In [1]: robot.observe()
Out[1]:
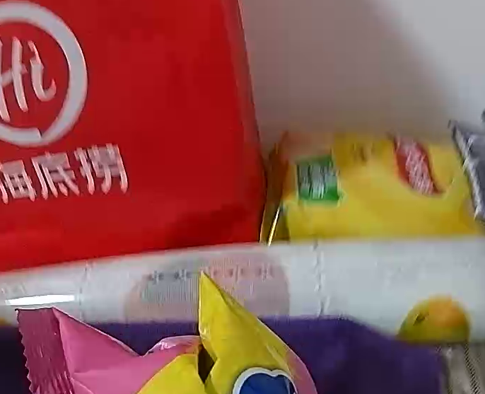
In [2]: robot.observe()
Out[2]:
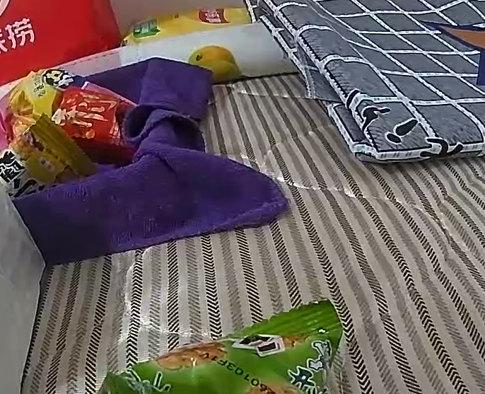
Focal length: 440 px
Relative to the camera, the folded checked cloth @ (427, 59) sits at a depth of 0.310 m.
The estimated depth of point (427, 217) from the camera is 0.199 m.
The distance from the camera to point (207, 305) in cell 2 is 0.165 m.
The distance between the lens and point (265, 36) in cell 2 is 0.379 m.
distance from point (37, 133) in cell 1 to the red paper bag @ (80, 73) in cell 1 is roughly 0.046 m
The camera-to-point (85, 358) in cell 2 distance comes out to 0.148 m.
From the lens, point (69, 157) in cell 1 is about 0.231 m away.
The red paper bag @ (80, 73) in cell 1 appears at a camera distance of 0.203 m.
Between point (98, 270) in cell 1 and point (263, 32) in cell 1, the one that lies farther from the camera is point (263, 32) in cell 1.
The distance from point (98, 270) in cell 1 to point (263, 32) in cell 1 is 0.212 m.
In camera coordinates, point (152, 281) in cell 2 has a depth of 0.182 m.
